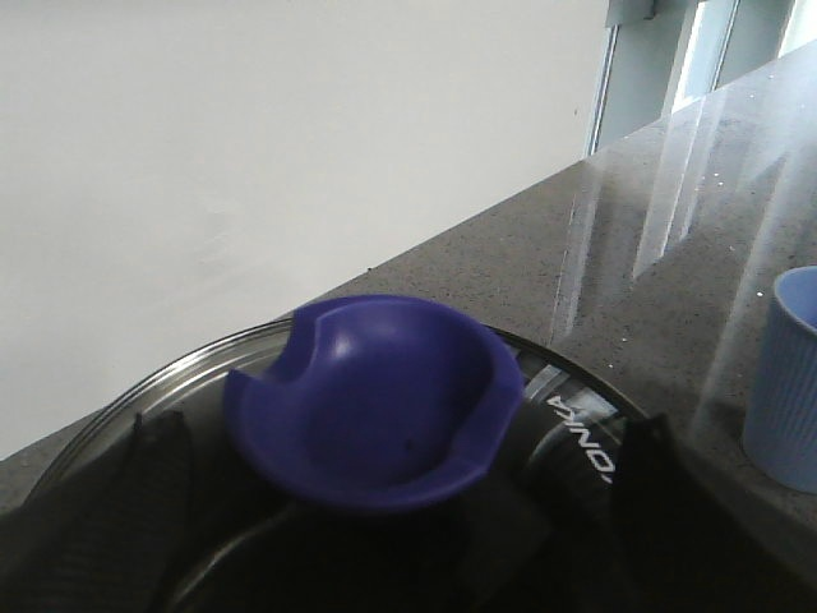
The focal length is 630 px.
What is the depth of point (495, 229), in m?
0.606
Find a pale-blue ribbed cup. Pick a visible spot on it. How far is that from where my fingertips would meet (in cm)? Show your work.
Where the fingertips would meet: at (407, 460), depth ~ 11.6 cm
Pale-blue ribbed cup: at (781, 415), depth ~ 33.4 cm
Ahead = object depth - fingertip depth = 33.4 - 11.6 = 21.8 cm
Right of the fingertips ~ 19.6 cm
Down from the fingertips ~ 3.8 cm
Total distance = sqrt(ahead**2 + right**2 + down**2) = sqrt(21.8**2 + 19.6**2 + 3.8**2) = 29.6 cm
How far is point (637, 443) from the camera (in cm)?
10.5
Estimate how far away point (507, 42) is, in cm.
55.5
